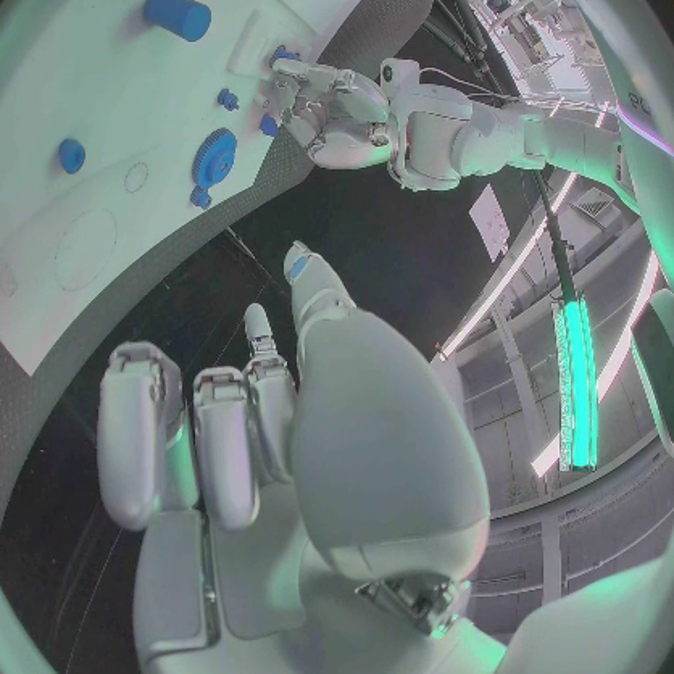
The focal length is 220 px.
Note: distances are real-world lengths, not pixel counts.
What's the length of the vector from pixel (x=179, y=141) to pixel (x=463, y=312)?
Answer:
130.6 centimetres
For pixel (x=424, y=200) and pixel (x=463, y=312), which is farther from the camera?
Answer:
pixel (x=463, y=312)
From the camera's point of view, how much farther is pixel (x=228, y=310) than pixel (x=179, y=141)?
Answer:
64.4 centimetres
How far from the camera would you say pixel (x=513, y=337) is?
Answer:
206.5 centimetres
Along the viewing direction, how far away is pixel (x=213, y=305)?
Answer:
73.6 centimetres
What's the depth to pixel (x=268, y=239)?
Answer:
92.5 centimetres
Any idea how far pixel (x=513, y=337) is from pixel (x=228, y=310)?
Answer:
279.8 centimetres
